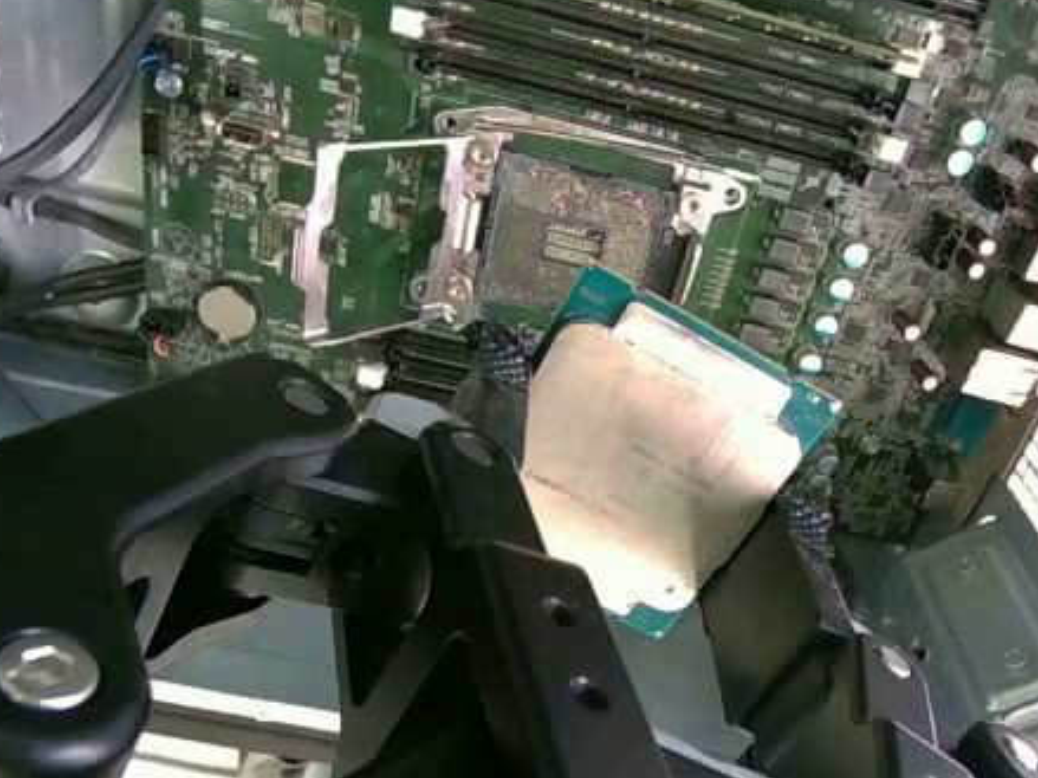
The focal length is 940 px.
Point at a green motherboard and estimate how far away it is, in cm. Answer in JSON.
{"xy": [393, 152], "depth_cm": 30.1}
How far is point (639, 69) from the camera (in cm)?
28.2
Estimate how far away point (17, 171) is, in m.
0.245
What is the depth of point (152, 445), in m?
0.085
